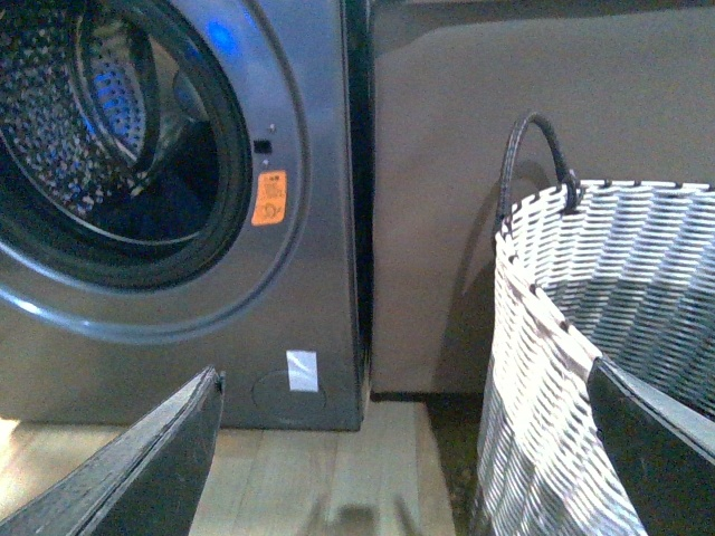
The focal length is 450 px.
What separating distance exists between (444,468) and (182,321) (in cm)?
40.9

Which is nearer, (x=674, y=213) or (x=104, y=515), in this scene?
(x=104, y=515)

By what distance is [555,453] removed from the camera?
0.311 m

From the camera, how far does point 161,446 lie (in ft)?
0.245

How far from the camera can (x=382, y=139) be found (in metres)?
0.457

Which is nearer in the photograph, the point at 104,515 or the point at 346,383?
the point at 104,515

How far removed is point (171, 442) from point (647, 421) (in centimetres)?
8.6

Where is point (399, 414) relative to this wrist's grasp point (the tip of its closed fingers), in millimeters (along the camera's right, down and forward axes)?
(56, 197, 587)

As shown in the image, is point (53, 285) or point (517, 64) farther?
point (53, 285)

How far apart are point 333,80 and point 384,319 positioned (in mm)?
312

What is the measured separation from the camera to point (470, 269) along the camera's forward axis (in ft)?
1.650

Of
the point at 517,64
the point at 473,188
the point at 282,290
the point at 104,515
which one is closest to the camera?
the point at 104,515

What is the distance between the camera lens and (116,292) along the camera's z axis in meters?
0.574

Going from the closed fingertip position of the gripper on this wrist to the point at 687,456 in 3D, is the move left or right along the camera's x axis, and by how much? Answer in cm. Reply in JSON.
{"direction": "right", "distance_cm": 4.7}

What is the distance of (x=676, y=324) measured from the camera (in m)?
0.540

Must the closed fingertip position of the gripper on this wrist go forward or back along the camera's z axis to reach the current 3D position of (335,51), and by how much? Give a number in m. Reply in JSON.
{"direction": "forward", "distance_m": 0.284}

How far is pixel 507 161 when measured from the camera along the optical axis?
38.7cm

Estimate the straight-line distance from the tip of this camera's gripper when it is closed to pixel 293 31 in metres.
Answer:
0.373

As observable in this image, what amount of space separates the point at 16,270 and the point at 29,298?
0.039 m

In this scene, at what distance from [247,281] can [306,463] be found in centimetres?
28.5

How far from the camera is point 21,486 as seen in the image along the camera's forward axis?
2.066 ft

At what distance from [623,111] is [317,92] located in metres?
0.280

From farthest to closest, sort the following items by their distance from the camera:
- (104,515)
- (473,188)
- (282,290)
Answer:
(282,290) → (473,188) → (104,515)

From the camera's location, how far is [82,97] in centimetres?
72.2

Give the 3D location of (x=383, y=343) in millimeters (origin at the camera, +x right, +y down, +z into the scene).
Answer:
(36, 98, 626)

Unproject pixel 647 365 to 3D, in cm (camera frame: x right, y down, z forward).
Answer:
(38.1, 12.2, 58.0)

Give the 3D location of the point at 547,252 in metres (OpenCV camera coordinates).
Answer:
(0.207, -0.022, 0.484)
